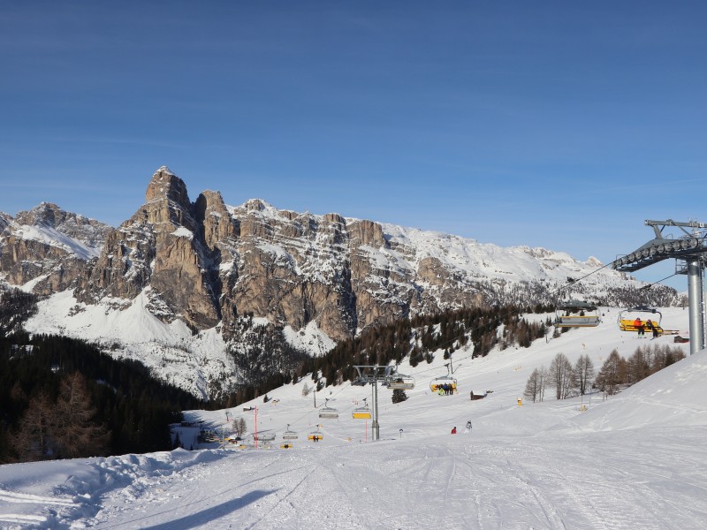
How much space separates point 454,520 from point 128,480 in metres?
9.53

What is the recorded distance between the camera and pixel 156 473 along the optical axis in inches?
746

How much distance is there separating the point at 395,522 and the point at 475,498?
3.05 m

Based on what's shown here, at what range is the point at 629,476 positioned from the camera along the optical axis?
17.6 m

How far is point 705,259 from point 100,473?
36005mm

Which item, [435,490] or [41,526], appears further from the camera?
[435,490]

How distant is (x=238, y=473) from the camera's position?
19.2 meters

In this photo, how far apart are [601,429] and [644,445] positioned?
1208 centimetres

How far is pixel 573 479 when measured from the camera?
56.6 feet

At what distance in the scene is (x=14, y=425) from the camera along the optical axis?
7481cm

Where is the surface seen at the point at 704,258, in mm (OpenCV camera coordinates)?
(21387, -404, 38656)

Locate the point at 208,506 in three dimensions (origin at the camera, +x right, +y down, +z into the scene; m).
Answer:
(-3.33, 5.53, 14.53)

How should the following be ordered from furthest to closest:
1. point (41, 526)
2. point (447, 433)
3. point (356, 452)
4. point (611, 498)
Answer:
point (447, 433)
point (356, 452)
point (611, 498)
point (41, 526)

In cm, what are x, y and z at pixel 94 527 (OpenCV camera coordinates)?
(-521, 528, 1274)

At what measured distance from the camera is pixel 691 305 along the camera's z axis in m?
39.8

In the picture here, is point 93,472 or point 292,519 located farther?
point 93,472

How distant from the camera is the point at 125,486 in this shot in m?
16.9

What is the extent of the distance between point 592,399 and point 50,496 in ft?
222

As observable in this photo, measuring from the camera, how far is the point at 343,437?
3078 inches

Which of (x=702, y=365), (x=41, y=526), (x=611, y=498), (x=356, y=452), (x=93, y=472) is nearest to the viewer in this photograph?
(x=41, y=526)

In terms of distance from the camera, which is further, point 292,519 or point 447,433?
point 447,433

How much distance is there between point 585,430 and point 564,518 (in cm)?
2590

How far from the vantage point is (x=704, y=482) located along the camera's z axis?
16.9m
